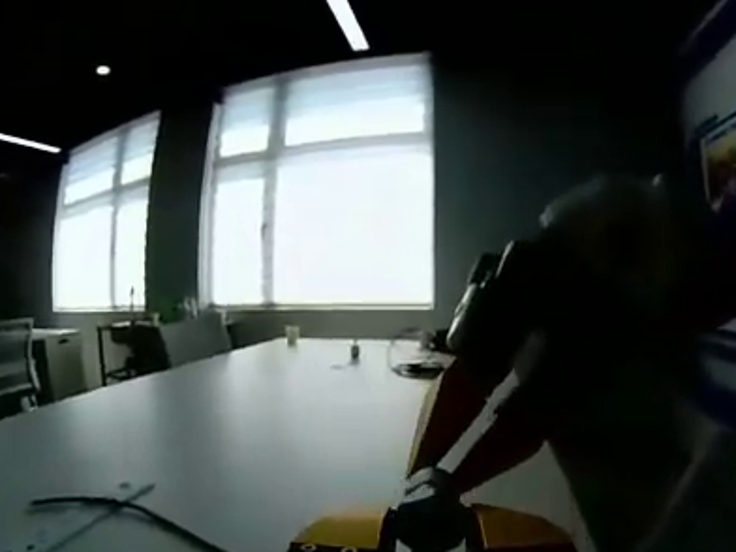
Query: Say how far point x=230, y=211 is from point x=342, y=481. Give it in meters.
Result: roughly 2.82 meters
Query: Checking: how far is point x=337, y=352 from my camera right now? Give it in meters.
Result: roughly 1.67 meters
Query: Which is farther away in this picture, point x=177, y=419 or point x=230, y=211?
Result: point x=230, y=211
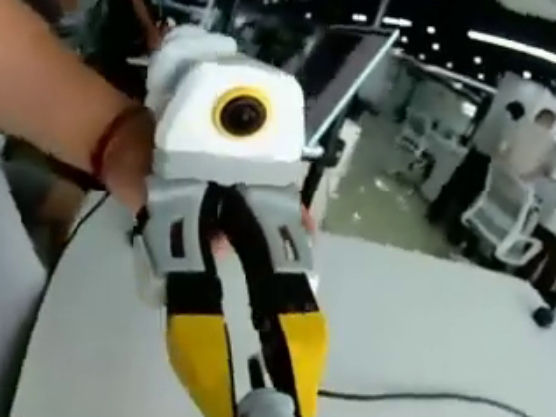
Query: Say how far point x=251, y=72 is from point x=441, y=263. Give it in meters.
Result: roughly 0.76 meters
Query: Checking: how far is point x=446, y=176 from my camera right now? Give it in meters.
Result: roughly 4.08 meters
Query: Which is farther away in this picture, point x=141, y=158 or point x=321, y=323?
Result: point x=141, y=158
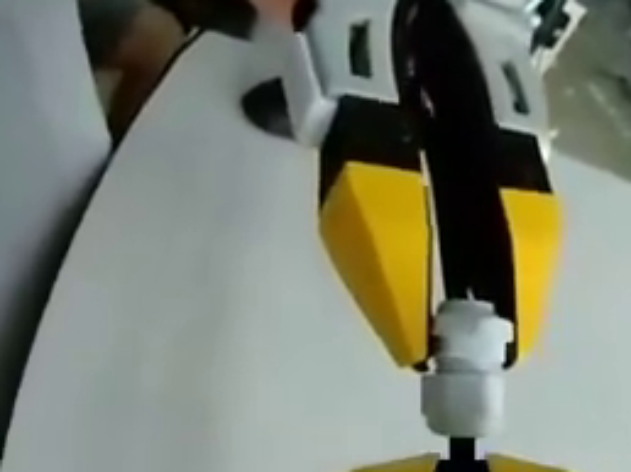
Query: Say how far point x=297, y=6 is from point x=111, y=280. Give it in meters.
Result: roughly 0.21 meters
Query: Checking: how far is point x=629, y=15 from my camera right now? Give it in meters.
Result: roughly 3.80 meters
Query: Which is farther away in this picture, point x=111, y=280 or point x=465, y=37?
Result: point x=111, y=280
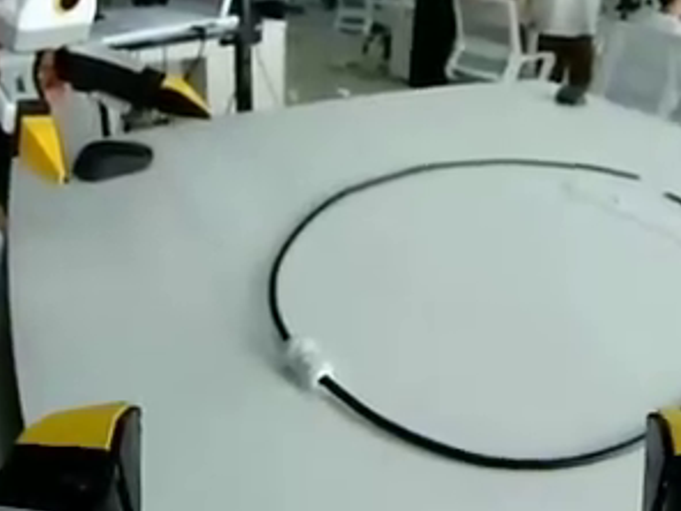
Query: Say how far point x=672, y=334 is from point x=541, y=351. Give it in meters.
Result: roughly 0.12 meters
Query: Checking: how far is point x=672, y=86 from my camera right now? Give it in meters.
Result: roughly 0.94 meters
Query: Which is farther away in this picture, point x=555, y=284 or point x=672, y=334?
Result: point x=555, y=284
